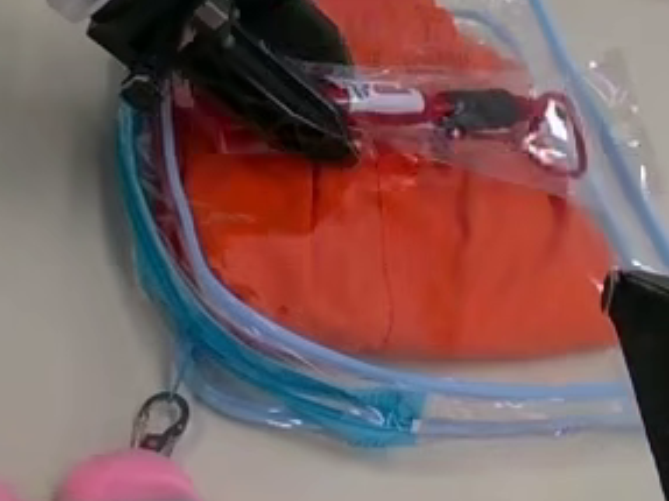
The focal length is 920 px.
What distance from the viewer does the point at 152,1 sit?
275 millimetres

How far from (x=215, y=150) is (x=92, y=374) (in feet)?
0.29

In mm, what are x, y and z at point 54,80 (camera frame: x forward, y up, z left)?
(362, 69, 113)

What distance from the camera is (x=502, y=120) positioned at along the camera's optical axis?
37.1cm

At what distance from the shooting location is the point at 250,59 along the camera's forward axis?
0.964 ft

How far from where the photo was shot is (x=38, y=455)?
24.6 cm

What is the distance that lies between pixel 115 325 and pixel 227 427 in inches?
1.94

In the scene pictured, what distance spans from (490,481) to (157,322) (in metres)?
0.11

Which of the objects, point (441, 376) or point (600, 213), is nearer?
point (441, 376)

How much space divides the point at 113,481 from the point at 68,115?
17.6 centimetres

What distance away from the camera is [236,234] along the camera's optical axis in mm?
295

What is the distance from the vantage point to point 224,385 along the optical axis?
0.28 meters

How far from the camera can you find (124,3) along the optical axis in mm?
273

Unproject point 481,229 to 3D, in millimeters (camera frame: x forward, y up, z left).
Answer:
(329, 8, -51)

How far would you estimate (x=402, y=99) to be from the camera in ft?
1.14

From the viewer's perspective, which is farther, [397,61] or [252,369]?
[397,61]

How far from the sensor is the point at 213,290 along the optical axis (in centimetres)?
25.9

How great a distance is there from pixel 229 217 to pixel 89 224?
0.172 ft

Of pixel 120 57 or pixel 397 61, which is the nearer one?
pixel 120 57

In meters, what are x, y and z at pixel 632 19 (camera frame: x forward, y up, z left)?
(0.542, 0.134, -0.172)

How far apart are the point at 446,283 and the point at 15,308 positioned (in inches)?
5.51
